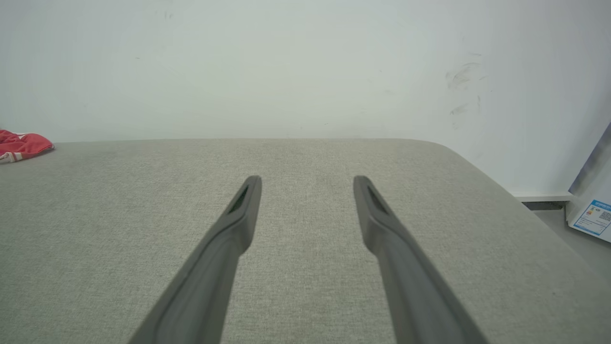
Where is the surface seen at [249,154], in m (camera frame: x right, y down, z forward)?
(-0.098, -0.028, 0.419)

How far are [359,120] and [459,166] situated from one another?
0.980 feet

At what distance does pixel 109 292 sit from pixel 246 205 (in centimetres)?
21.4

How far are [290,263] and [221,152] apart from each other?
277 millimetres

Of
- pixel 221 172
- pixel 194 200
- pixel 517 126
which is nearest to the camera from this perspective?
pixel 194 200

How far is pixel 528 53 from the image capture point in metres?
0.572

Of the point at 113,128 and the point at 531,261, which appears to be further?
the point at 113,128

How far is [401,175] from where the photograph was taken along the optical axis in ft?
1.189

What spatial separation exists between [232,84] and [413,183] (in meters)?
0.498

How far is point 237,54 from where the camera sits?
0.573 m

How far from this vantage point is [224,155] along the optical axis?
415mm

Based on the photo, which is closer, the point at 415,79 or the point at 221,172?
the point at 221,172

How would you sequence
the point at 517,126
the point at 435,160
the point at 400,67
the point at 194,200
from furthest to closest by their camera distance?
1. the point at 517,126
2. the point at 400,67
3. the point at 435,160
4. the point at 194,200

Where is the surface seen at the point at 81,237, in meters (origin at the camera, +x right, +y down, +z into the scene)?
(-0.249, 0.075, 0.252)

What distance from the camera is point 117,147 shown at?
470 millimetres

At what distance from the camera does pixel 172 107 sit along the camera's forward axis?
638 mm

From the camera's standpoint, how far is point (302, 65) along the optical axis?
22.97 inches

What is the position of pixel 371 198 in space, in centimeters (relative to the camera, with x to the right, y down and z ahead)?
(2.6, 1.1, 9.1)

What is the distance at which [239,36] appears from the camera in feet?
1.821

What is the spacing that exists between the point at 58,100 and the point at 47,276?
0.685 meters

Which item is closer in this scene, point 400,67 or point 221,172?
point 221,172

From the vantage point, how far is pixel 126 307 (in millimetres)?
194

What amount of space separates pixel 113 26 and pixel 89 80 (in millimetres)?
171
